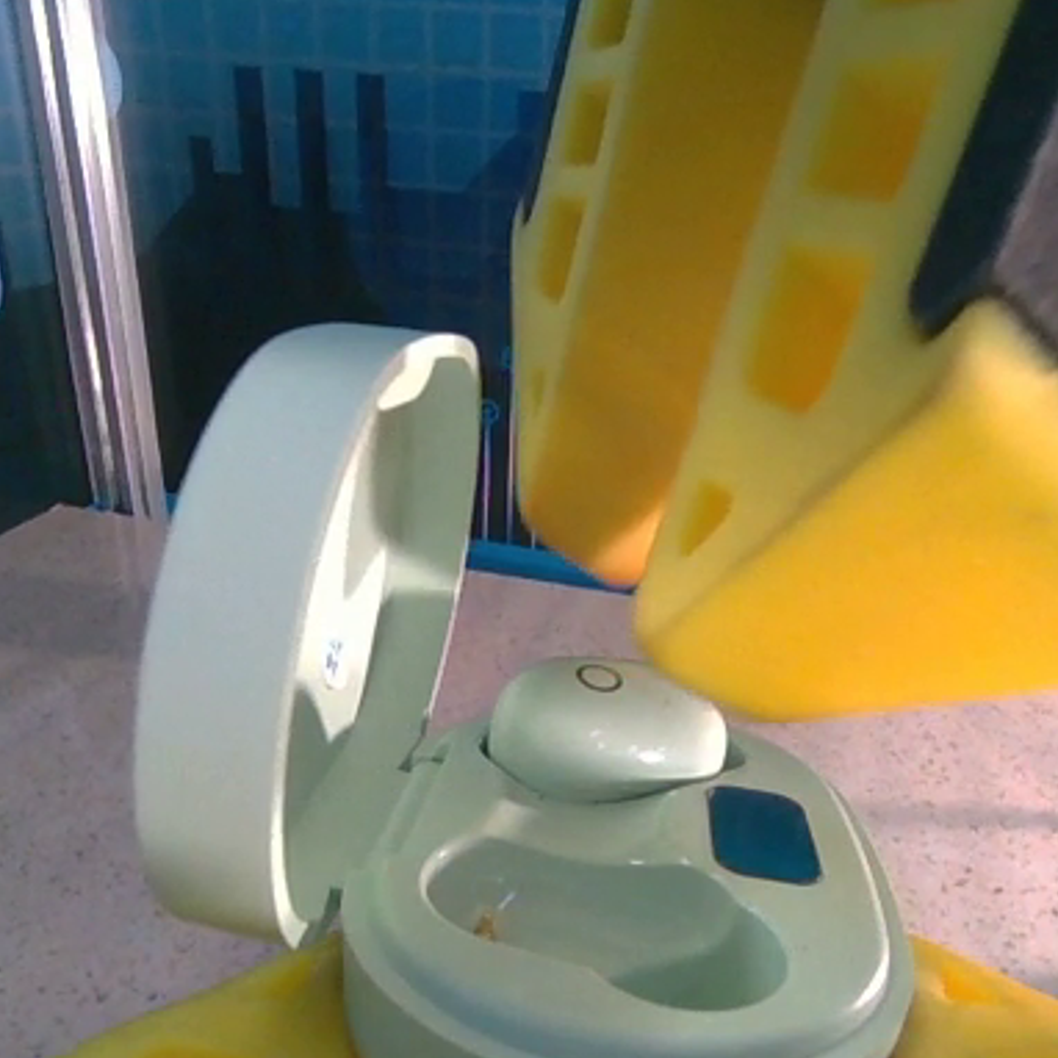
Sweeping the gripper from the image's right edge toward its left edge, which object does it meet first, the lid or the earbud at (588, 729)?
=> The earbud
If the earbud at (588, 729) were shoved straight away from the lid, which way would it slide in the camera's view, left or right?
=> Right
